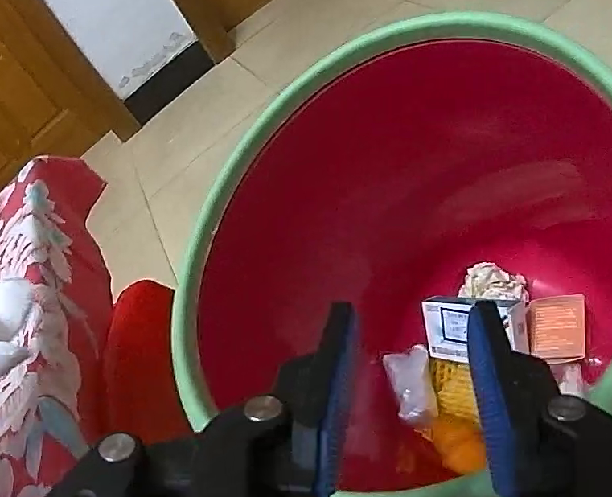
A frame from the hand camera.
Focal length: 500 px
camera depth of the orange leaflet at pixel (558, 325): 0.326 m
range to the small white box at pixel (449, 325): 0.367 m
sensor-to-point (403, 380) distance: 0.385 m
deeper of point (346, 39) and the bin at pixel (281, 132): Point (346, 39)
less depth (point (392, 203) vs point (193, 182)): Point (392, 203)
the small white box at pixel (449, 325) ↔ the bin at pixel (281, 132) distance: 0.195 m
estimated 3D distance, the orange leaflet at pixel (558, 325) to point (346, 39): 1.272 m
